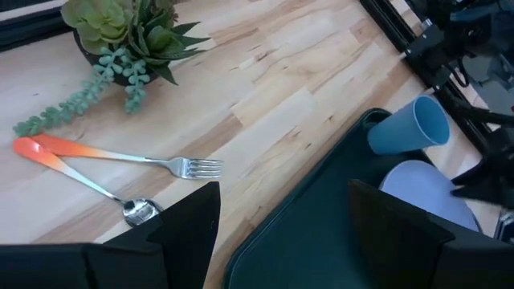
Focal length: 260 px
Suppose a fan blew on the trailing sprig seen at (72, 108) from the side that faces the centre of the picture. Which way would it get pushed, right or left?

Left.

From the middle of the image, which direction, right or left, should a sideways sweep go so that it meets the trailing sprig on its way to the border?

Left.

